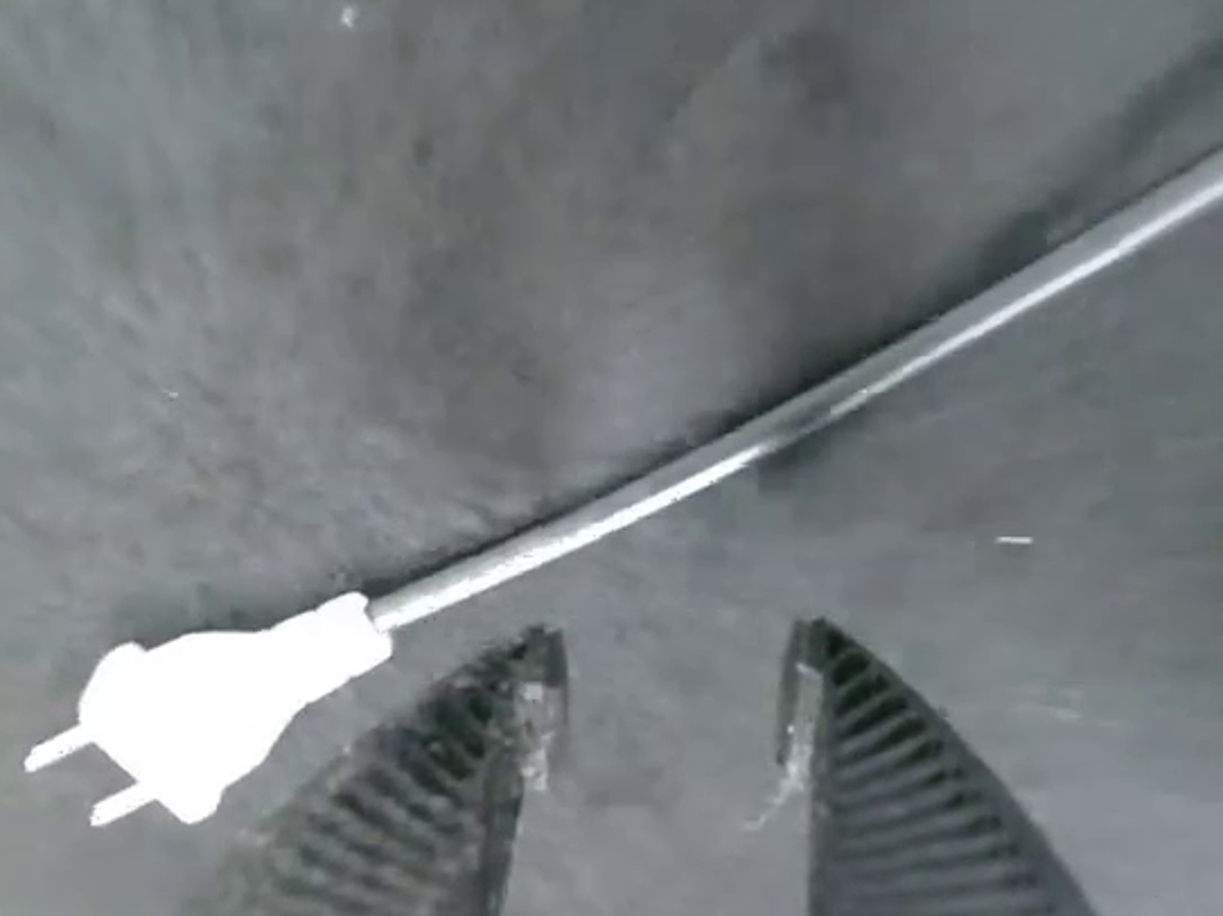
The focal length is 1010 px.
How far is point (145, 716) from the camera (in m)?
0.157
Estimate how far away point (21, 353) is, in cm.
13.6
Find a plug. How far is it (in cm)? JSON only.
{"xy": [208, 714], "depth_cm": 15.7}
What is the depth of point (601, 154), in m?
0.127
